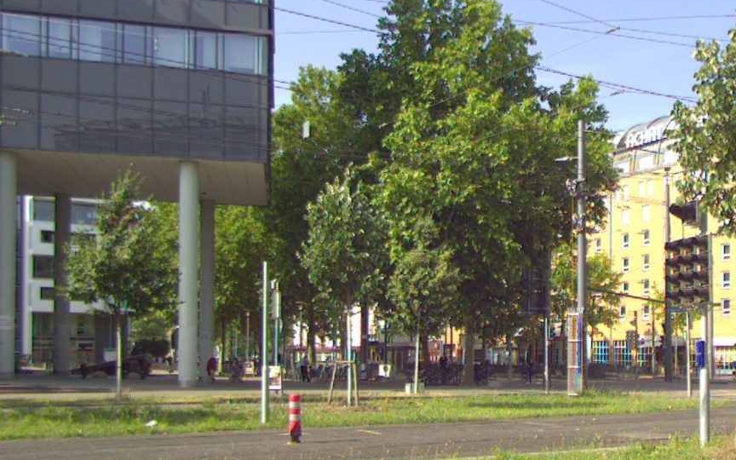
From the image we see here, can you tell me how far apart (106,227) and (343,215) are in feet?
37.8

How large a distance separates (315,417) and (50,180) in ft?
105

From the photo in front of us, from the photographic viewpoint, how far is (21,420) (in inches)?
698

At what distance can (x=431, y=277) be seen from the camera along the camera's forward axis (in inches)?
1360

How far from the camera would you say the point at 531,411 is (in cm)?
2089

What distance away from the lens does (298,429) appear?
1635 cm

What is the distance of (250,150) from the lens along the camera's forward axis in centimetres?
3983

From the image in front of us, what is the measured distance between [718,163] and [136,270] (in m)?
23.8

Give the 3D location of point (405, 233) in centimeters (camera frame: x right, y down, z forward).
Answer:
(189, 20, 4011)

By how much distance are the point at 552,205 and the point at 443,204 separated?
779 cm

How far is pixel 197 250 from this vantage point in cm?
4910

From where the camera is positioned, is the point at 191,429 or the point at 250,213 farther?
the point at 250,213

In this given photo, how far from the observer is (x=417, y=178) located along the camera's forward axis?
39.4 m

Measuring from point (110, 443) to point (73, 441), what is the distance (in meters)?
0.68

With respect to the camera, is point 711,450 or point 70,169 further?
point 70,169

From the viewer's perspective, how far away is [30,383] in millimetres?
35151

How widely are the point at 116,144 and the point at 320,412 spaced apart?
74.9 ft

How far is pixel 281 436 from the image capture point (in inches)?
579

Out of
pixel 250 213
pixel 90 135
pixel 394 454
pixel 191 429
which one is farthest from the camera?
pixel 250 213

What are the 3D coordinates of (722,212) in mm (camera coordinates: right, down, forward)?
(4922, -272, 11200)

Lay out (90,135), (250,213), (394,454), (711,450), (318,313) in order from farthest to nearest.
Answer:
(318,313), (250,213), (90,135), (394,454), (711,450)

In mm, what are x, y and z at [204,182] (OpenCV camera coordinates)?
(-8302, -2242, 46230)

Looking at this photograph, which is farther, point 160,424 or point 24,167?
point 24,167
